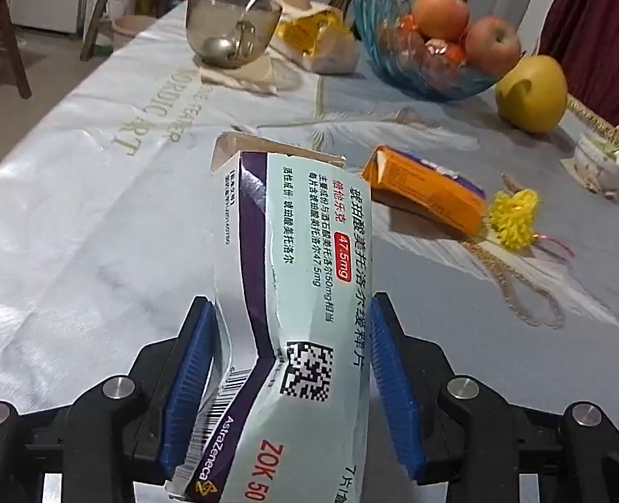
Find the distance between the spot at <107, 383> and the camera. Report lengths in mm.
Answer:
Somewhere near 76 mm.
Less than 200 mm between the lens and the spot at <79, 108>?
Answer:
no
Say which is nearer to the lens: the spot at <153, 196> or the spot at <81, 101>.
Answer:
It's the spot at <153, 196>.
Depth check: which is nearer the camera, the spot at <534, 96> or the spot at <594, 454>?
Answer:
the spot at <594, 454>
